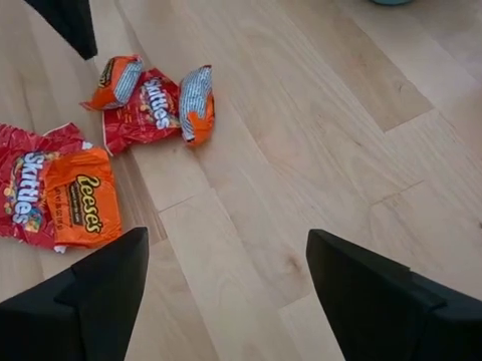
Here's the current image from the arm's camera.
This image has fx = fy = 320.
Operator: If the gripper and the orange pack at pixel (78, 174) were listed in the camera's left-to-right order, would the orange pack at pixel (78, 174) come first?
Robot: Yes
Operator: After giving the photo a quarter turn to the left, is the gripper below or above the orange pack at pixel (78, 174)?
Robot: Above
